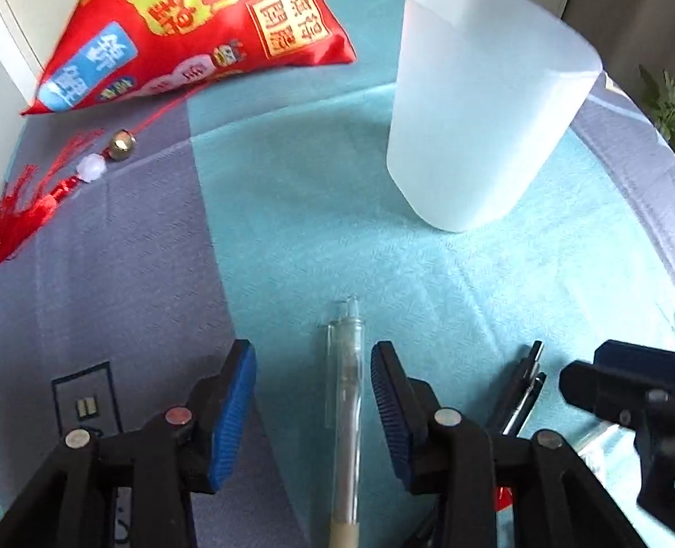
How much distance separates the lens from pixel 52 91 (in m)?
0.118

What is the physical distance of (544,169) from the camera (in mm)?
181

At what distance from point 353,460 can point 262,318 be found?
2.68 inches

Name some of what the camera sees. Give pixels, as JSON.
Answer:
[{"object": "clear pen", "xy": [345, 437]}]

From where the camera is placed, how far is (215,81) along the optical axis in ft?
0.679

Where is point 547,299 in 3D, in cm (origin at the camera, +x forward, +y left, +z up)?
(14.7, -10.1, -1.3)

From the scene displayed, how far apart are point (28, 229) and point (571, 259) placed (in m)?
0.318

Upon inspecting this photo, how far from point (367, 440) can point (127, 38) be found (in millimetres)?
217

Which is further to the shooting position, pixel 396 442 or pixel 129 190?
pixel 129 190

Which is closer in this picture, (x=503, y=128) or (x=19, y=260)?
(x=503, y=128)

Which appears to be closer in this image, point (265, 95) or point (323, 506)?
point (323, 506)

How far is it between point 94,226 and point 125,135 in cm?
6.1

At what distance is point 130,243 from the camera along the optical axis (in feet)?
0.508

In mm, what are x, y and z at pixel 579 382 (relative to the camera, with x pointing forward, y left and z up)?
(106, -93, -42)

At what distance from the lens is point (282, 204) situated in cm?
16.5

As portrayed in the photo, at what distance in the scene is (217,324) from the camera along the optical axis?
14.0cm

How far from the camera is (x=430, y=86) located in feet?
0.343

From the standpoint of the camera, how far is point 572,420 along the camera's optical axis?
0.401ft
